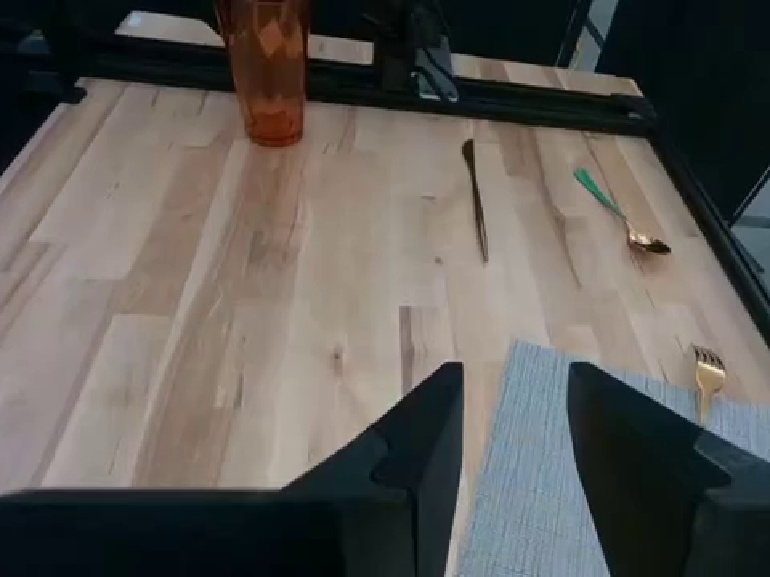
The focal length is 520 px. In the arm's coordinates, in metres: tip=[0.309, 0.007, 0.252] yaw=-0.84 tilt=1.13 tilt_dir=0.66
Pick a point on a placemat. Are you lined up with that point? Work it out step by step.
Placemat: pixel (531, 537)
Where the gripper would land if it went straight down: below the picture
Error right in the picture ≈ 0.078 m
Error up in the picture ≈ 0.060 m
Picture right, in the arm's axes = (cos(yaw), sin(yaw)) = (cos(-0.84), sin(-0.84)) = (0.667, -0.745)
Picture up, in the arm's axes = (-sin(yaw), cos(yaw)) = (0.745, 0.667)
Move = error right * picture right + error up * picture up = 0.078 * (0.667, -0.745) + 0.060 * (0.745, 0.667) = (0.097, -0.018) m
Goal = tip + move = (0.309, 0.007) + (0.097, -0.018) = (0.406, -0.011) m
Length of the move = sqrt(0.097^2 + (-0.018)^2) = 0.099 m
Lined up (within 0.02 m)? 0.099 >= 0.02, so no
